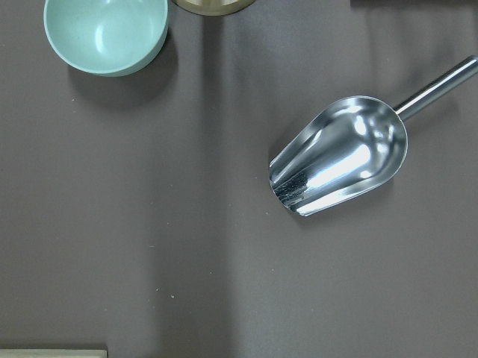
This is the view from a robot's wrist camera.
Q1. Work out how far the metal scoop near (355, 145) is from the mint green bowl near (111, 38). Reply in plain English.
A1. 31.2 cm

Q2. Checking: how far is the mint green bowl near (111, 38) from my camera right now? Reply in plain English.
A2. Its depth is about 41.6 cm.

